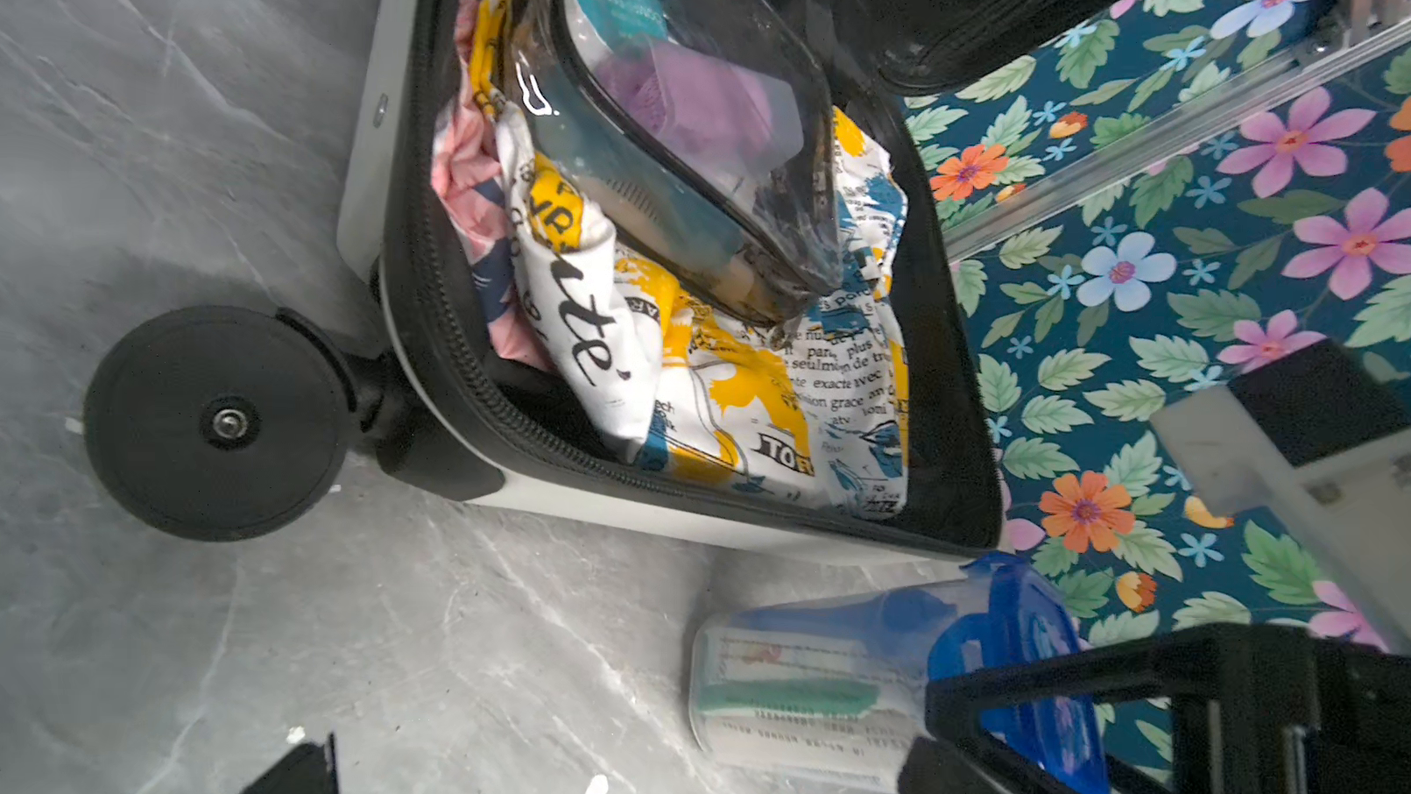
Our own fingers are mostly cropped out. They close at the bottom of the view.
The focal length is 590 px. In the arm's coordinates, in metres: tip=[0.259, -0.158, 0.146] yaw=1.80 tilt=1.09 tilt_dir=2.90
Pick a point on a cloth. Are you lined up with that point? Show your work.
Cloth: pixel (732, 407)
Spot straight below the gripper: (340, 765)
Error right in the image: about 0.120 m
Error up in the image: about 0.132 m
Image right, in the arm's axes = (cos(yaw), sin(yaw)) = (cos(1.80), sin(1.80)) = (-0.227, 0.974)
Image up, in the arm's axes = (-sin(yaw), cos(yaw)) = (-0.974, -0.227)
Move = error right * image right + error up * image up = 0.120 * (-0.227, 0.974) + 0.132 * (-0.974, -0.227) = (-0.156, 0.087) m
Target = tip + move = (0.259, -0.158) + (-0.156, 0.087) = (0.103, -0.071) m
Distance to move = sqrt((-0.156)^2 + 0.087^2) = 0.179 m
Lined up (within 0.02 m)? 0.179 >= 0.02, so no
